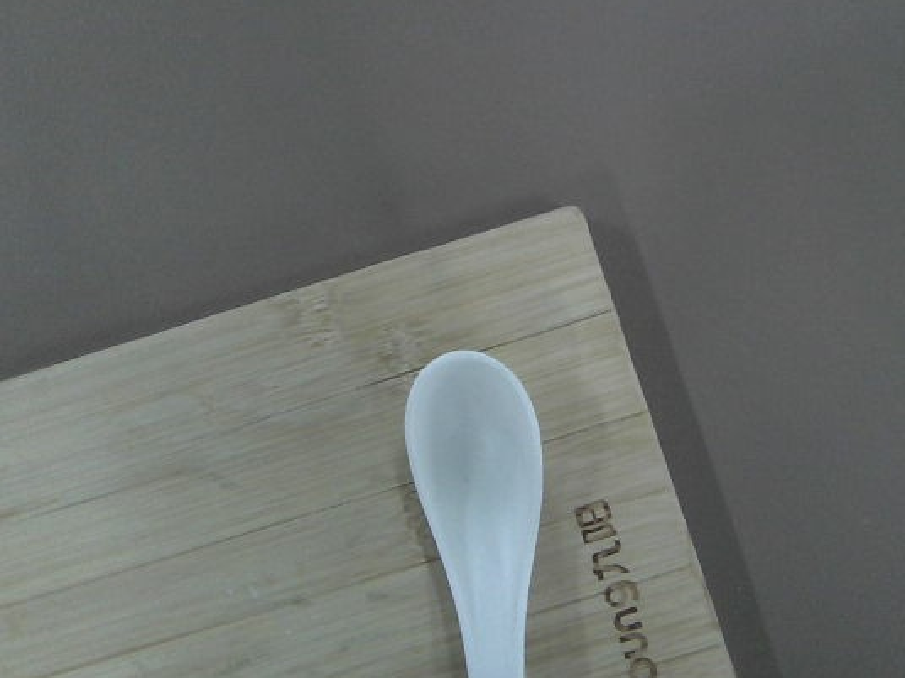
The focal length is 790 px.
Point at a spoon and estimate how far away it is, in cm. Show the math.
Position in the image: (470, 419)
Endpoints: (428, 516), (539, 516)
Size in the image = 539 - 428 = 111 px
Real size ≈ 3.0 cm
Distance = focal length · real size / size in the image = 790 · 3.0 / 111 = 21.4 cm
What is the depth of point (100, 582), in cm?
22.6
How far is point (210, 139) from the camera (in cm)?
25.4
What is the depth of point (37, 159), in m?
0.255
